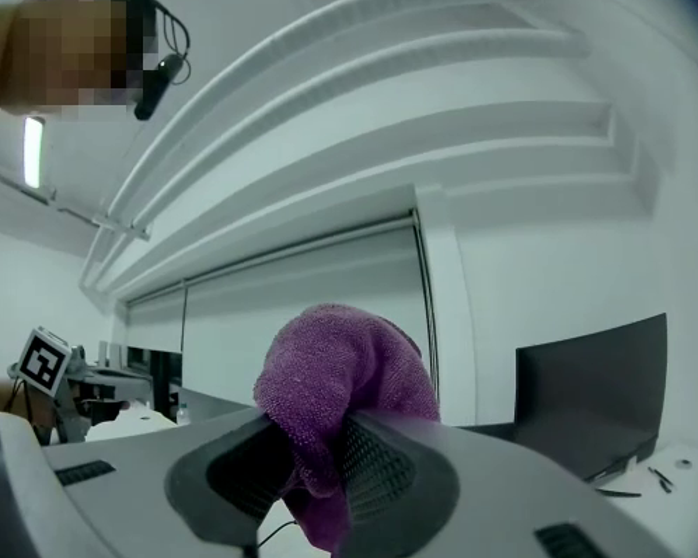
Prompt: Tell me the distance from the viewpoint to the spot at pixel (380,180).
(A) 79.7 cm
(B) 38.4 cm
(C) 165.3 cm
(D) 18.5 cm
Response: (A) 79.7 cm

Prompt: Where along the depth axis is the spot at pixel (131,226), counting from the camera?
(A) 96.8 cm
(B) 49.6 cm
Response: (A) 96.8 cm

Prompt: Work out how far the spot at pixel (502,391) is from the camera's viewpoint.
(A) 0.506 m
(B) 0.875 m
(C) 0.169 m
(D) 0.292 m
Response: (A) 0.506 m

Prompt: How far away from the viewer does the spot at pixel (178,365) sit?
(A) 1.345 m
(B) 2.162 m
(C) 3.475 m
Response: (A) 1.345 m

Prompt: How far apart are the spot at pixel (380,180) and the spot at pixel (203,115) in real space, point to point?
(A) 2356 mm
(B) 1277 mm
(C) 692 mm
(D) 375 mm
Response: (C) 692 mm

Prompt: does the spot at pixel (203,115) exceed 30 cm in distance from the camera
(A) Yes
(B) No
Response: (A) Yes

